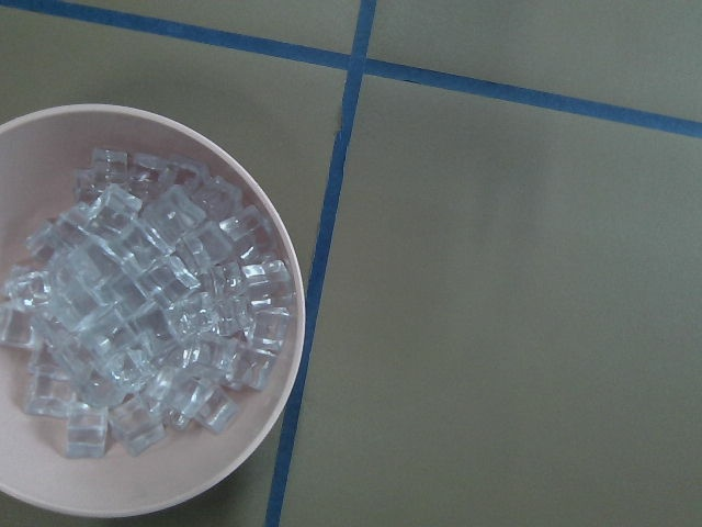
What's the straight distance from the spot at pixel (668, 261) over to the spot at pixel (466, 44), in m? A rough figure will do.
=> approx. 0.20 m
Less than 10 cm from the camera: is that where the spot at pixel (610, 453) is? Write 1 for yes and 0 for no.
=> 0
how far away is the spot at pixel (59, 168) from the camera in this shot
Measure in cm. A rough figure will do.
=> approx. 28 cm
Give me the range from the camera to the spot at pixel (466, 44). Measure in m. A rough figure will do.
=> approx. 0.33 m
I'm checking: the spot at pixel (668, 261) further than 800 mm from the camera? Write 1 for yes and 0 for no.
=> 0
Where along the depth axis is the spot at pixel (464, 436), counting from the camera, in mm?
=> approx. 345 mm
